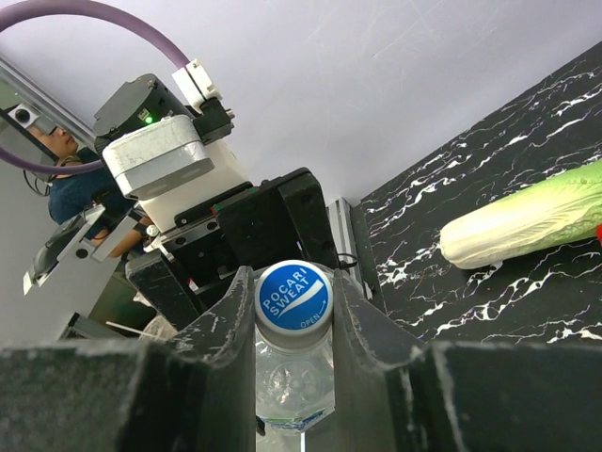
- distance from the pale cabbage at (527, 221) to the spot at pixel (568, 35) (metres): 0.454
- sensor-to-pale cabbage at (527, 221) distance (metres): 0.419
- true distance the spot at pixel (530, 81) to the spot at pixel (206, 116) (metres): 0.711
